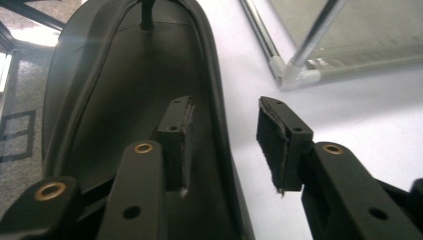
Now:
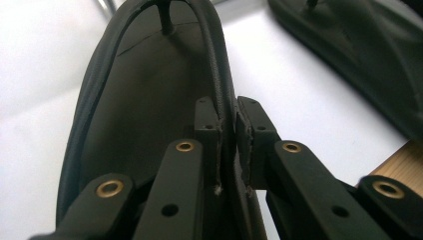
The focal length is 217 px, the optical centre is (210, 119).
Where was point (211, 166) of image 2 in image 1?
on the gripper
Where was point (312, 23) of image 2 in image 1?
out of view
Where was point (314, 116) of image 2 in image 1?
out of view
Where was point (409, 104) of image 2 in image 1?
out of view
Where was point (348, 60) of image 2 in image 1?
out of view
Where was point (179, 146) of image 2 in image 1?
on the gripper
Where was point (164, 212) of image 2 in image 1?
on the gripper
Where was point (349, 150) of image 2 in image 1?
out of view
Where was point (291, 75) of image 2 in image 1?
out of view
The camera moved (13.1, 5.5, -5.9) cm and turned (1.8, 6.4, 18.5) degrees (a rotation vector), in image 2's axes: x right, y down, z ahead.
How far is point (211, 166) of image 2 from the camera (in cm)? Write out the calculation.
Match in image 1: it moves with the camera, so can't triangulate
Estimated depth ≈ 8.4 cm
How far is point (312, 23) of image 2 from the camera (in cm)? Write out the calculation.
Match in image 1: out of view, so can't triangulate
Estimated depth ≈ 23.5 cm
